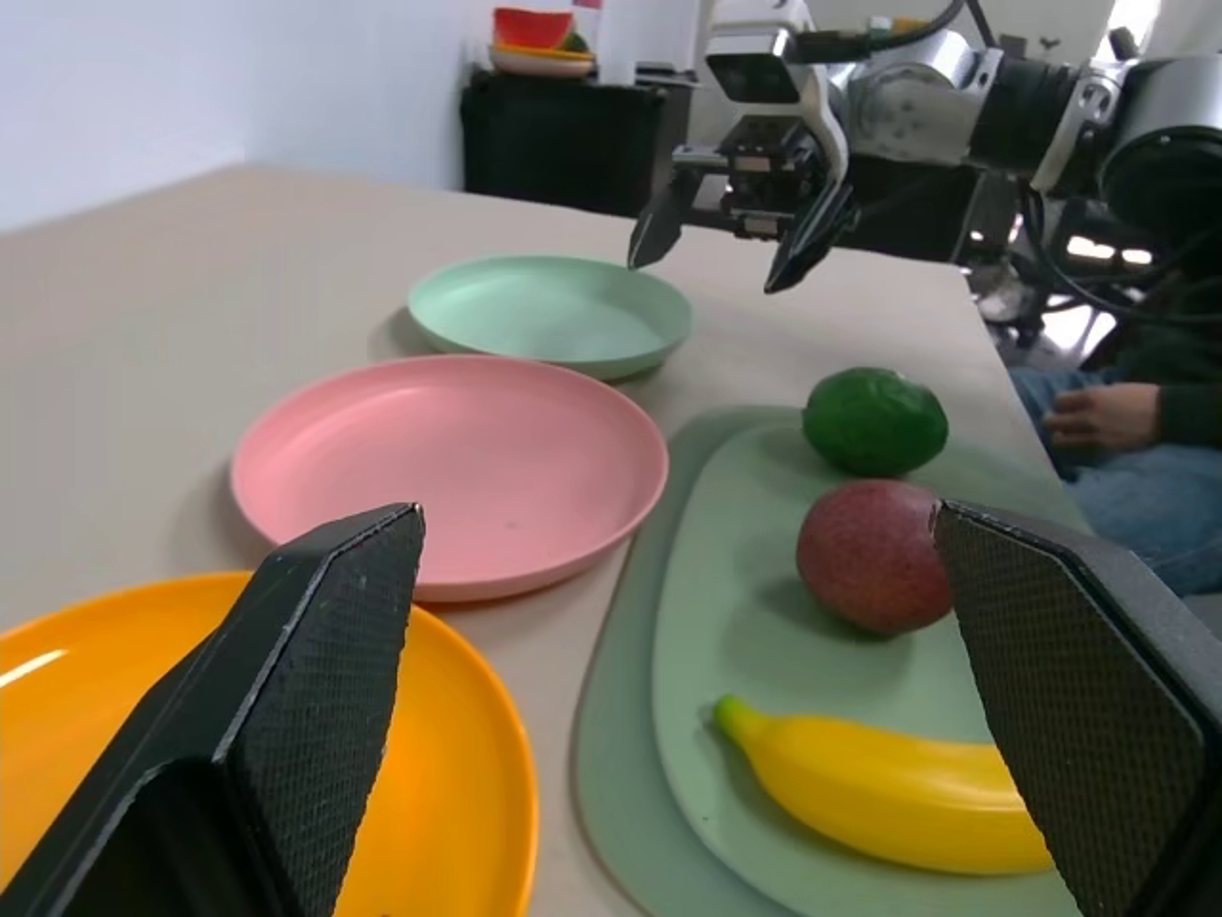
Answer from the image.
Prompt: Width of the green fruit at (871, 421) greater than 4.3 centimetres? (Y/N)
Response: Y.

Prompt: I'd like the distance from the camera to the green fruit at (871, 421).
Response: 36.6 centimetres.

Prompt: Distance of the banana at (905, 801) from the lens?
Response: 19.8 centimetres.

